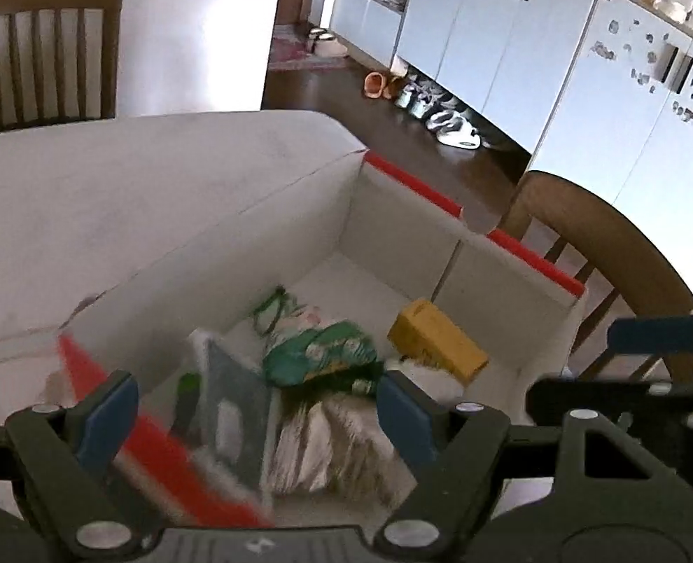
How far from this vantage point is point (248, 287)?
37.6cm

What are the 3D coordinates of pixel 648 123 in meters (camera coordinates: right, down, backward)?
(1.132, -0.546, -1.630)

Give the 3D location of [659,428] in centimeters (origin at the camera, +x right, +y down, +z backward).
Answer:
(10.3, 4.7, -14.3)

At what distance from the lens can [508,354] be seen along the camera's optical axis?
42.7cm

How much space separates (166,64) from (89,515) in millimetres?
1359

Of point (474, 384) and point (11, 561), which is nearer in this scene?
point (11, 561)

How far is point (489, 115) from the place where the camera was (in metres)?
2.246

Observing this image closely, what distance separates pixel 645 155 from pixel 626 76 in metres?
0.293

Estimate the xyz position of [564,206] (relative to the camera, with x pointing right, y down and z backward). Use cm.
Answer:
(30.5, -9.9, -67.7)

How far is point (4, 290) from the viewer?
0.352m

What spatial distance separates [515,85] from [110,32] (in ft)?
5.555

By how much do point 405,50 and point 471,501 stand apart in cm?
277.6

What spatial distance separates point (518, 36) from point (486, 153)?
599mm

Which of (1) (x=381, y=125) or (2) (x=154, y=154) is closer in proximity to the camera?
(2) (x=154, y=154)

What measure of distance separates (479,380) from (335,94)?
2.355 m

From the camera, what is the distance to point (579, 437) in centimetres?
8.7

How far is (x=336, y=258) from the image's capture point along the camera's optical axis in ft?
1.555

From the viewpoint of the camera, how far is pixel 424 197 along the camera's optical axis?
1.315ft

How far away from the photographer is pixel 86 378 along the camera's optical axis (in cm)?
22.9

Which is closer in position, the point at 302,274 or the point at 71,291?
the point at 71,291

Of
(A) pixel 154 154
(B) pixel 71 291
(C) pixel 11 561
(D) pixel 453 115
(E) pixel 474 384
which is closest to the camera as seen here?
(C) pixel 11 561

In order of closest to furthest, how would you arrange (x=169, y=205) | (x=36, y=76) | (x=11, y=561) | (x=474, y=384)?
(x=11, y=561) < (x=474, y=384) < (x=169, y=205) < (x=36, y=76)

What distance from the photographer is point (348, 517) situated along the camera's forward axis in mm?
303
